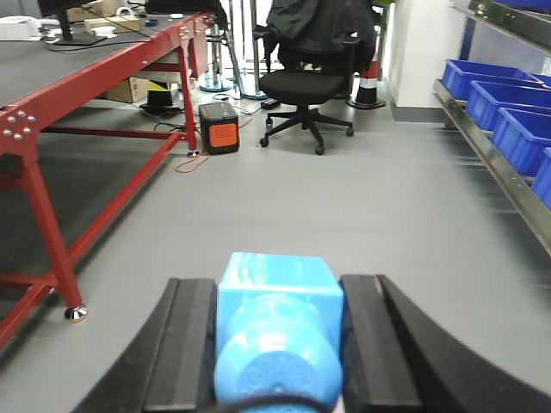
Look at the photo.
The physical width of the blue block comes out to 0.03 meters.
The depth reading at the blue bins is 1.85 meters.
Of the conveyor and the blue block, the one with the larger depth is the conveyor.
